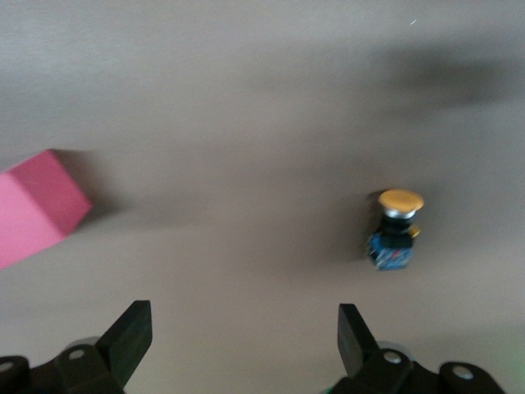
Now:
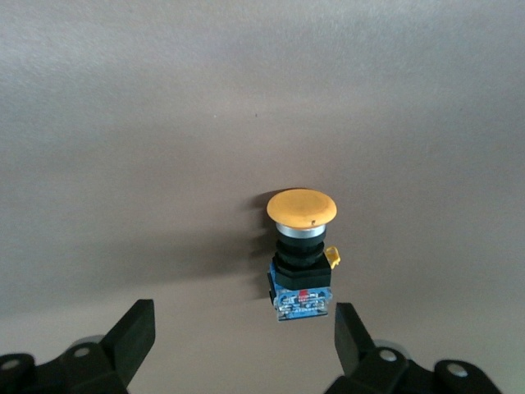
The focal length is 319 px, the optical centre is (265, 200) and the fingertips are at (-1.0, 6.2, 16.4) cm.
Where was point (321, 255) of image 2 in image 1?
[408, 230]
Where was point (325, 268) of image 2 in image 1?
[410, 237]
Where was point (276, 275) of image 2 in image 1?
[380, 240]
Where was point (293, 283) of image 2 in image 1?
[391, 245]
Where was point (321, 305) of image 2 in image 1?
[404, 262]
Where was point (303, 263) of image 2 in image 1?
[398, 234]
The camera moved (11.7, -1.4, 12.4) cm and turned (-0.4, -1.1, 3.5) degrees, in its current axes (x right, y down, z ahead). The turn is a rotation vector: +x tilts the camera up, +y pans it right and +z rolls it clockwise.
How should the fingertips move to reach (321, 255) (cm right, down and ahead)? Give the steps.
Same point in image 1: (408, 230)
Lens distortion: small
Without the rotation = (408, 230) rotated by (0.4, 1.1, -3.5) degrees = (417, 219)
Shift in x = 417 - 321 = 96 px
Pixels from centre = 417 - 265 = 152 px
Depth = (focal length · move right - pixels from centre · move ahead) / shift = (319 · 11.7 - 152 · 12.4) / 96 = (3732.3 - 1884.8) / 96 = 1847.5 / 96 = 19.2 cm
Right of the camera = (x - centre x) · depth / focal length = (321 - 265) · 19.2 / 319 = 3.4 cm
Down from the camera = (y - centre y) · depth / focal length = (255 - 200) · 19.2 / 319 = 3.3 cm
Offset = (right, down, depth) - fingertips = (3.4, 3.3, 19.2) - (-1.0, 6.2, 16.4) = (4.4, -2.9, 2.8) cm
Is that point where the fingertips would close? no
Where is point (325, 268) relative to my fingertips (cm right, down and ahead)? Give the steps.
Same point in image 1: (410, 237)
Lens distortion: small
Without the rotation = (410, 237) rotated by (0.4, 1.1, -3.5) degrees = (419, 226)
Shift in x = 419 - 325 = 94 px
Pixels from centre = 419 - 265 = 154 px
Depth = (focal length · move right - pixels from centre · move ahead) / shift = (319 · 11.7 - 154 · 12.4) / 94 = (3732.3 - 1909.6) / 94 = 1822.7 / 94 = 19.4 cm
Right of the camera = (x - centre x) · depth / focal length = (325 - 265) · 19.4 / 319 = 3.6 cm
Down from the camera = (y - centre y) · depth / focal length = (268 - 200) · 19.4 / 319 = 4.1 cm
Offset = (right, down, depth) - fingertips = (3.6, 4.1, 19.4) - (-1.0, 6.2, 16.4) = (4.6, -2.1, 3.0) cm
Is that point where the fingertips would close? no
